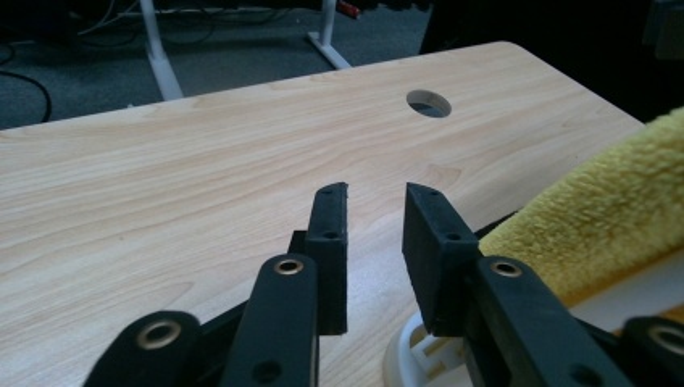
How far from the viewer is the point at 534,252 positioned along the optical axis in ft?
0.387

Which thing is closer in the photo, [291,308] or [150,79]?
[291,308]

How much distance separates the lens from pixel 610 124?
0.409 m

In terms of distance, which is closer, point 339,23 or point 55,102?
point 55,102

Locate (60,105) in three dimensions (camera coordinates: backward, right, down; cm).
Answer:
(-115.1, -93.5, -29.4)

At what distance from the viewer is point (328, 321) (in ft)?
0.259

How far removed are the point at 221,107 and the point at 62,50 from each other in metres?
1.502

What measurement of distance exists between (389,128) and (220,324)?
0.948ft

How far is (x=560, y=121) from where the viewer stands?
0.395 metres

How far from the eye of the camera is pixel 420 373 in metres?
0.164

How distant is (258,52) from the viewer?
159.1 centimetres

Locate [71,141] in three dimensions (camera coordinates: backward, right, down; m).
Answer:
(-0.255, -0.199, -0.039)

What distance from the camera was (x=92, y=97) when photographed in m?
1.204

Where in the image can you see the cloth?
[600,226]

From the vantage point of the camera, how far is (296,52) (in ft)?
5.418

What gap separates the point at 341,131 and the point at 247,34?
1607mm

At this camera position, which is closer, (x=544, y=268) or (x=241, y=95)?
(x=544, y=268)

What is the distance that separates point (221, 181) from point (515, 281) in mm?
226
